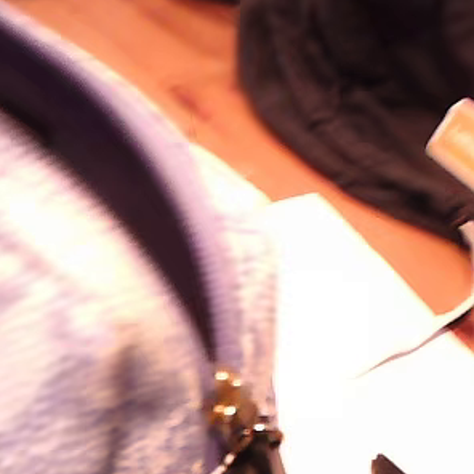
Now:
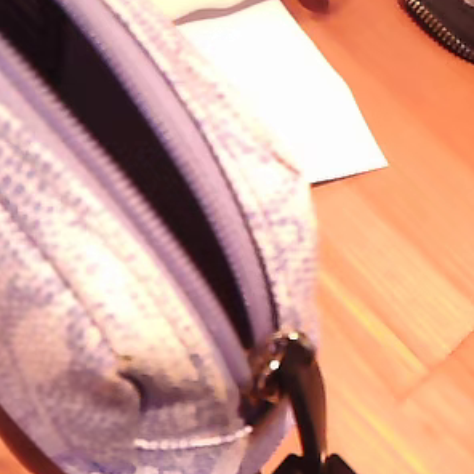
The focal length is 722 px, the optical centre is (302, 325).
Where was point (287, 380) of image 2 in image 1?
moved
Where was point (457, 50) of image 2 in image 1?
out of view
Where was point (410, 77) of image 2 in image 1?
out of view
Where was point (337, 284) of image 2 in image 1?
out of view
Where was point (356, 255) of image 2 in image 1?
out of view
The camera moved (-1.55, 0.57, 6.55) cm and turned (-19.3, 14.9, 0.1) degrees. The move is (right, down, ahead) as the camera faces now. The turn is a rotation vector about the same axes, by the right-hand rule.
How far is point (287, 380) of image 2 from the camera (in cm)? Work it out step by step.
Same point in image 1: it moved, so can't triangulate
Estimated depth ≈ 11.4 cm
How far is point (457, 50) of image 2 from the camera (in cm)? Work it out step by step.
Same point in image 1: out of view, so can't triangulate
Estimated depth ≈ 28.4 cm
